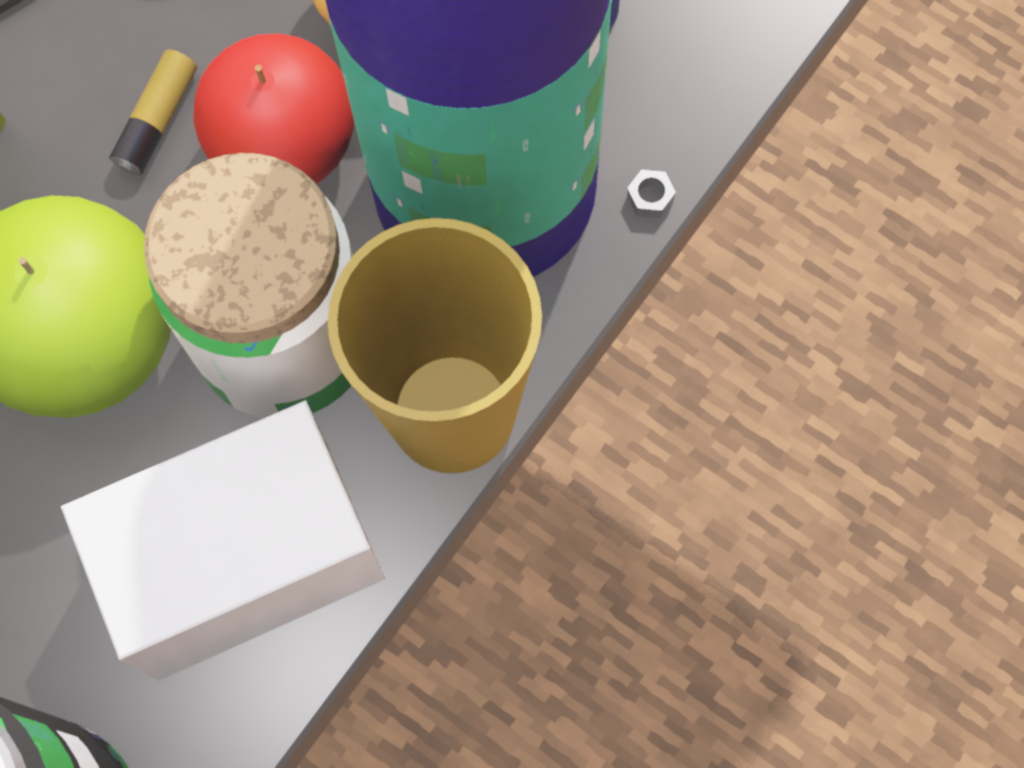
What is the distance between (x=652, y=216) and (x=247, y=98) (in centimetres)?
16.1

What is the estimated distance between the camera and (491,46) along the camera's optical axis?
1.517ft

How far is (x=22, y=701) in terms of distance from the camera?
0.603m

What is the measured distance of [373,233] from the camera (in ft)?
2.142

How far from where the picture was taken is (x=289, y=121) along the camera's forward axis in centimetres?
61.0

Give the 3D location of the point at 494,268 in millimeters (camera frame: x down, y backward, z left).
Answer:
(-38, -548, 6)

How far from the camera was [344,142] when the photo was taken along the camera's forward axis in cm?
63.1

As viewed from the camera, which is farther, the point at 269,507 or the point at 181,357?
the point at 181,357

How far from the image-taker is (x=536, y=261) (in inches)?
24.87

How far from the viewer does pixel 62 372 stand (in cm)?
57.6

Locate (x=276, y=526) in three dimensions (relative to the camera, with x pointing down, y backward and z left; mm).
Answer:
(48, -559, 79)

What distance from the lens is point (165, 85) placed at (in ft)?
2.157

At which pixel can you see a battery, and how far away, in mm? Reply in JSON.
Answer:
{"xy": [153, 112], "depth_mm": 654}

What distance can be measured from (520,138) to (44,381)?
0.189 m

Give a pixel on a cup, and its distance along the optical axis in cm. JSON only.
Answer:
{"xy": [438, 338], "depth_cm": 61.6}

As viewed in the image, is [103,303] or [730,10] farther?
[730,10]

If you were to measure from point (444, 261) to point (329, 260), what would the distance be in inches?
1.57

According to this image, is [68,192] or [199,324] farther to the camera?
[68,192]

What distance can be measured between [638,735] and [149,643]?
875 mm
